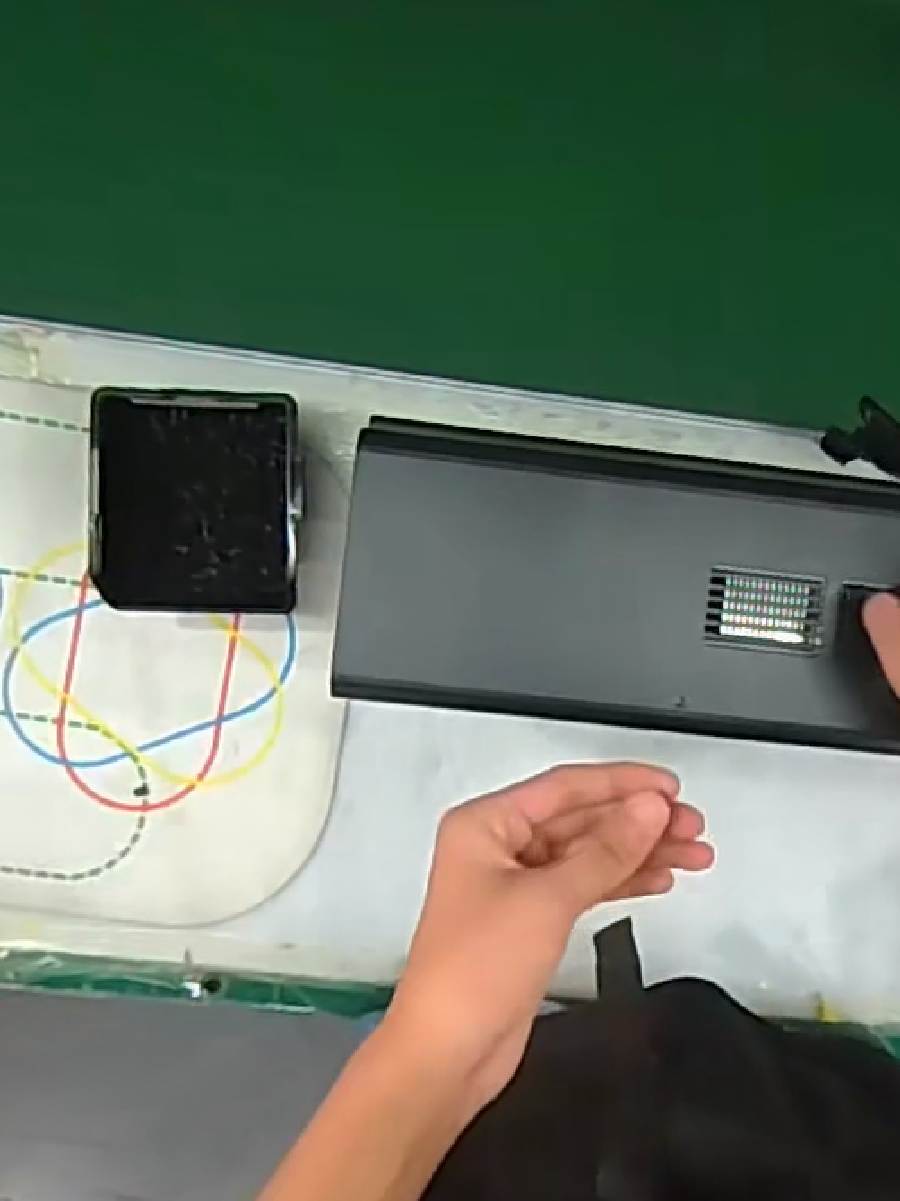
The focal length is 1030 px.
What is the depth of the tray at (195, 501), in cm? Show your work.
Edges: (195, 391), (195, 613)
Actual size ≈ 13.9 cm
Apparent size = 613 - 391 = 222 px
Distance from the camera = focal length × actual size / apparent size = 1030 × 13.9 / 222 = 64.5 cm
